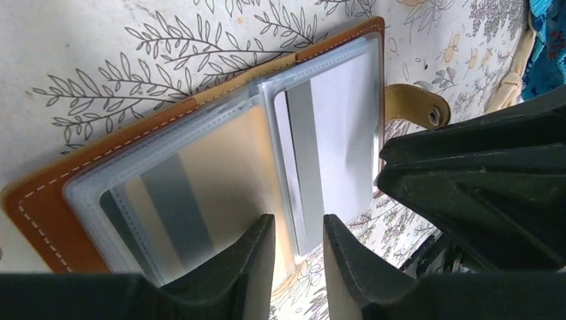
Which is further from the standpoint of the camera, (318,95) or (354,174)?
(354,174)

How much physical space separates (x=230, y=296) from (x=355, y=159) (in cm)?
12.5

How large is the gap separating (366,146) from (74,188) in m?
0.130

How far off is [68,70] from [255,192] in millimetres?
72

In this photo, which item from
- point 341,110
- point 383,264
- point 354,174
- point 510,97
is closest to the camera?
point 383,264

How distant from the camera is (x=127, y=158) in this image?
0.342ft

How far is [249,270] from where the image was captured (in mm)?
85

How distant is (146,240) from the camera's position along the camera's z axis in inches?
4.50

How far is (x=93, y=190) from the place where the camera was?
0.098 metres

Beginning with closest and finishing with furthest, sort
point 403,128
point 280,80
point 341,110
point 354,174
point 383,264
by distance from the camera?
point 383,264 < point 280,80 < point 341,110 < point 354,174 < point 403,128

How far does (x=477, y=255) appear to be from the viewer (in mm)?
155

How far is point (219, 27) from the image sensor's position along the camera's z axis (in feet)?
0.401

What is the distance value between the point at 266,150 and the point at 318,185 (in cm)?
3.9

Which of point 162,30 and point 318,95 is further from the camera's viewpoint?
point 318,95

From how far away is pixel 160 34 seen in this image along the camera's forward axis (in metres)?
0.110

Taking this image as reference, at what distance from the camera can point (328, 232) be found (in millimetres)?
120

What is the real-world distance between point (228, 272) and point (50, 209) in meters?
0.050

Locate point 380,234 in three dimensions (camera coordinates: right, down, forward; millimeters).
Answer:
(71, 54, 262)

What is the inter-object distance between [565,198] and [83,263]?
170 mm

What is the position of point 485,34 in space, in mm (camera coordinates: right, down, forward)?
(157, -97, 278)

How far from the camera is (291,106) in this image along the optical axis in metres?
0.138

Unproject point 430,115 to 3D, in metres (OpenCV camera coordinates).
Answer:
(0.074, -0.022, 0.181)

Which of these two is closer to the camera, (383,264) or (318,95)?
(383,264)
